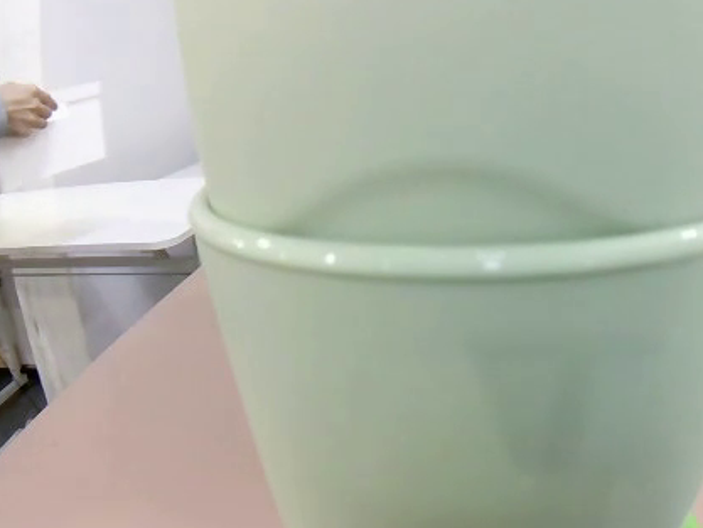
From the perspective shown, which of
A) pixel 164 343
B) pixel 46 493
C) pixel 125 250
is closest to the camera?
pixel 46 493

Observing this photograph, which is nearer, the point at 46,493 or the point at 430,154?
the point at 430,154

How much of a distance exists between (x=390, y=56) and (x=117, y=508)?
0.417 metres

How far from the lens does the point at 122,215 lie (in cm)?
128.0

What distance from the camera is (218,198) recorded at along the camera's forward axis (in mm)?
68

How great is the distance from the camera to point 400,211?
0.057 m

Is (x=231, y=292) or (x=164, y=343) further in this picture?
(x=164, y=343)

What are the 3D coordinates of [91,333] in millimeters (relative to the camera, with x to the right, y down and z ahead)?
(-975, 241, 2144)

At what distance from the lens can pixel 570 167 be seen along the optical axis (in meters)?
0.052

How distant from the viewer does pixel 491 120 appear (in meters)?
0.052

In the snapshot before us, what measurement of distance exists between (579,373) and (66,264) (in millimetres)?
1329

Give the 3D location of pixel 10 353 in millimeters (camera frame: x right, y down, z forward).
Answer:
(-1532, 365, 2432)

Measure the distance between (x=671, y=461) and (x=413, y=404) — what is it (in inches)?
1.41

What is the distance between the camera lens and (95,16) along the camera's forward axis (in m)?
2.042

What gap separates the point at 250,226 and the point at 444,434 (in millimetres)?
31

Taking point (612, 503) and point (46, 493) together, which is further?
point (46, 493)

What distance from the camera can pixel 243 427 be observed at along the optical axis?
0.478 m

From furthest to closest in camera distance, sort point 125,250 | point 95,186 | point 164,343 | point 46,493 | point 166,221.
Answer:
point 95,186 → point 166,221 → point 125,250 → point 164,343 → point 46,493

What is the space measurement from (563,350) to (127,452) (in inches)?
18.11

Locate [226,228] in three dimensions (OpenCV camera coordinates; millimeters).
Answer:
(-14, -4, 67)

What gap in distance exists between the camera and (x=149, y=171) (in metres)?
2.545

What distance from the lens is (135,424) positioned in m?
0.487
